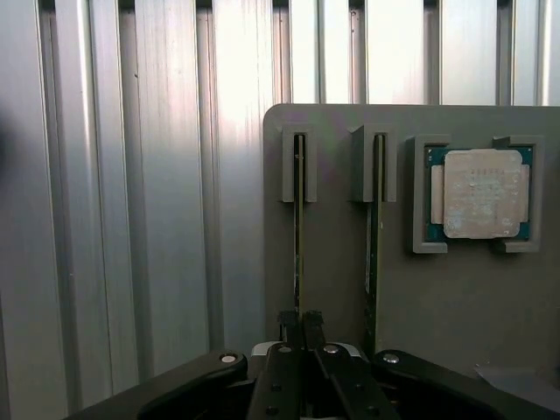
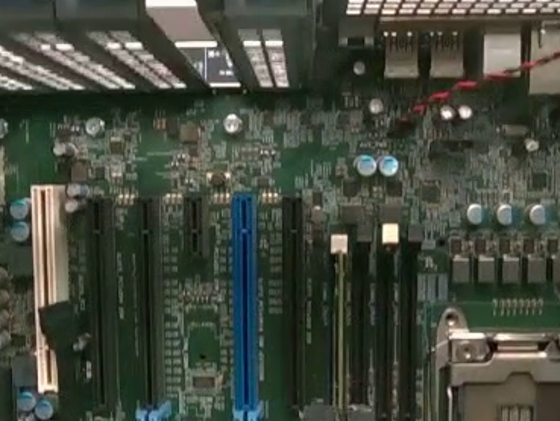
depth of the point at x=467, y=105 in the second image Approximately 25.1 cm
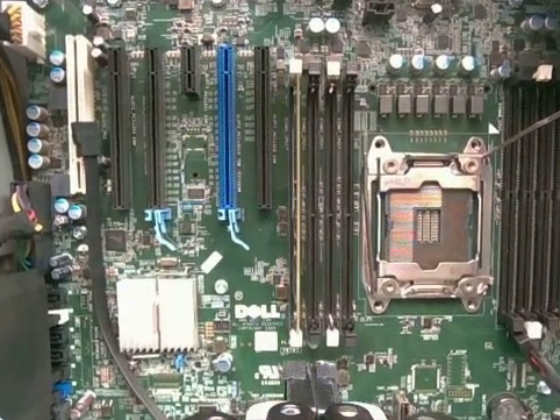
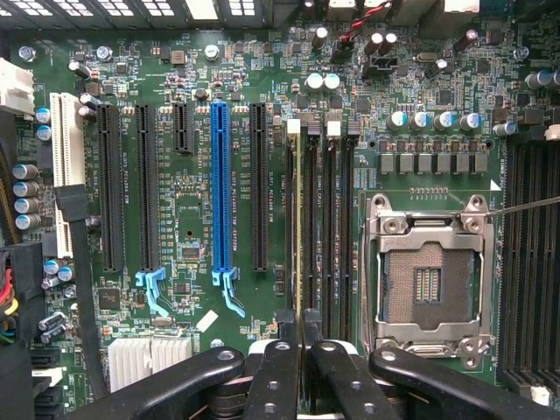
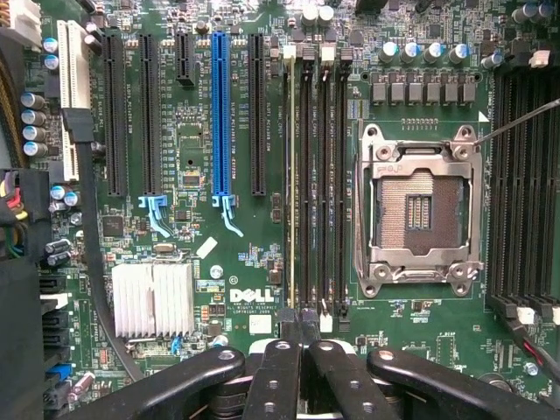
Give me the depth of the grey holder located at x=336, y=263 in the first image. Approximately 17.8 cm
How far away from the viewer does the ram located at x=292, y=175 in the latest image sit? Approximately 20.0 cm
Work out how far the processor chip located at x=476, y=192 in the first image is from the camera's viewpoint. Approximately 16.4 cm
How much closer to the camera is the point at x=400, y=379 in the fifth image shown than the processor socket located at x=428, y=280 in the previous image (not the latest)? 10.3 cm
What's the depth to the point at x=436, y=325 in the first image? Approximately 18.2 cm
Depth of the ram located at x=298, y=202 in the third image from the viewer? Approximately 26.4 cm
